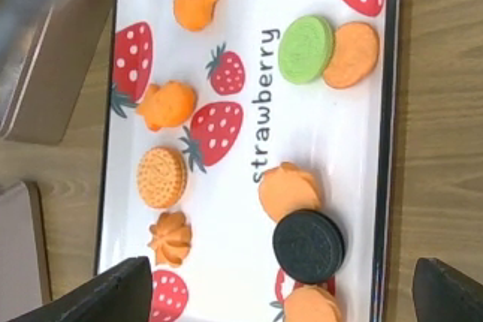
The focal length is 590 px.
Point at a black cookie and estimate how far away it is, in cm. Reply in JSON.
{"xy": [308, 238], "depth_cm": 35.2}
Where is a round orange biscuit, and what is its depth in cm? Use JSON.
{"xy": [162, 171], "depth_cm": 44.9}
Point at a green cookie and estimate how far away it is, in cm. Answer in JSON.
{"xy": [304, 54], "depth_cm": 37.5}
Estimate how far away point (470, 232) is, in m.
0.317
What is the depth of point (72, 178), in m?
0.547
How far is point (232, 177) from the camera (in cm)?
42.0
